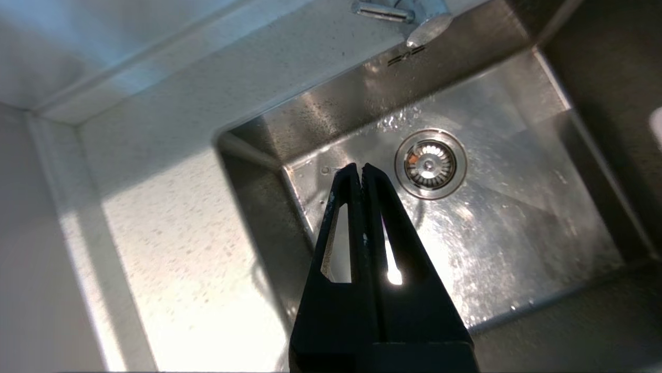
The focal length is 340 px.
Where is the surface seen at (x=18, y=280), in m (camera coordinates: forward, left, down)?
(0.309, 0.289, 0.087)

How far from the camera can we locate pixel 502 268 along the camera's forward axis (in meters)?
0.552

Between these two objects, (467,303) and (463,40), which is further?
(467,303)

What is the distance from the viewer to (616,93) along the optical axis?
1.461 ft

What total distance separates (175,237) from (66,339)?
13.8 centimetres

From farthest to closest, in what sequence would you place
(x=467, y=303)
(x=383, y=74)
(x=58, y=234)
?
(x=467, y=303)
(x=383, y=74)
(x=58, y=234)

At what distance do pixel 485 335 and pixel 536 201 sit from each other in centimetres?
23.0

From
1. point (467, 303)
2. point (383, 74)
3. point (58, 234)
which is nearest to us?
point (58, 234)

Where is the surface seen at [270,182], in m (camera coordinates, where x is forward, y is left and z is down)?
(0.541, 0.097, -0.006)

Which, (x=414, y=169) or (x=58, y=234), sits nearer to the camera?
(x=58, y=234)

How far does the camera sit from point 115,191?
0.414 meters

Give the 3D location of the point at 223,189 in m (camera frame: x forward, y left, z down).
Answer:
(0.404, 0.128, 0.004)

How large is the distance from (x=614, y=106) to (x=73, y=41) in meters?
0.641

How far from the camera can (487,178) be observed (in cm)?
57.1

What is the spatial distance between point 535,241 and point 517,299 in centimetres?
9.8

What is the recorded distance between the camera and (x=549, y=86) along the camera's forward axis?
55.3 cm

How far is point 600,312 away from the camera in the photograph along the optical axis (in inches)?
18.30

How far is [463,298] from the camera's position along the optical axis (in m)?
0.553

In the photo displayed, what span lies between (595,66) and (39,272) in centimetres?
70.0

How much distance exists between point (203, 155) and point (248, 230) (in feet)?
0.349

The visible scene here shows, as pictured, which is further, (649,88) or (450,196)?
(450,196)

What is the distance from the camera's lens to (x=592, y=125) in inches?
20.17

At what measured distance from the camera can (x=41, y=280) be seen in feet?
1.078
